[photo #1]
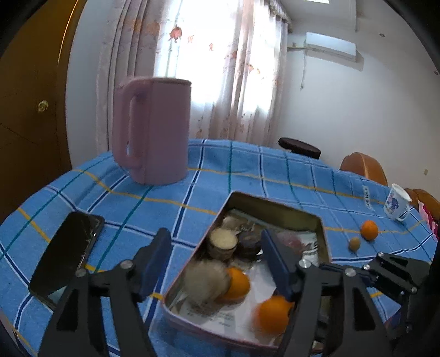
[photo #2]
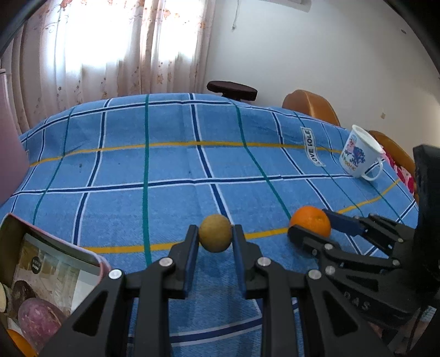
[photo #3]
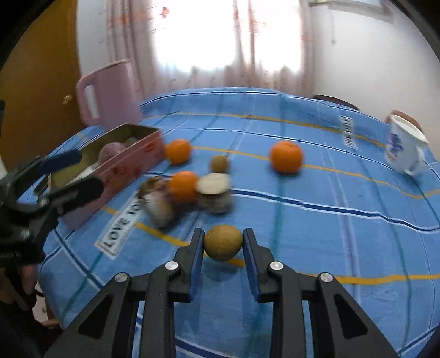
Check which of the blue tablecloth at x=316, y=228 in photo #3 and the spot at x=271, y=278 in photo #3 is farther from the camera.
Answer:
The blue tablecloth at x=316, y=228 in photo #3
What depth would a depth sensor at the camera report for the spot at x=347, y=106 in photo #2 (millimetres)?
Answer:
1661 mm
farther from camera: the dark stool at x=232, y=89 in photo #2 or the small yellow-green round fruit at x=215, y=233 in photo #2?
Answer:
The dark stool
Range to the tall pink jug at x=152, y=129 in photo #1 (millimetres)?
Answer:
279 mm
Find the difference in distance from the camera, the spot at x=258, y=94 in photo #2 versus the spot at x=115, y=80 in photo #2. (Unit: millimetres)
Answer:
1218 mm
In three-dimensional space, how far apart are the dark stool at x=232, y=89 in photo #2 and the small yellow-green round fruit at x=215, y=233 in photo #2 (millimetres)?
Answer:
1909 mm
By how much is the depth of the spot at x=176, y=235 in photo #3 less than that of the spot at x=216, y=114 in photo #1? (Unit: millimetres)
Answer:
1196 mm
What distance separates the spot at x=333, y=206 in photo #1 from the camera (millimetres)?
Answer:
336 mm
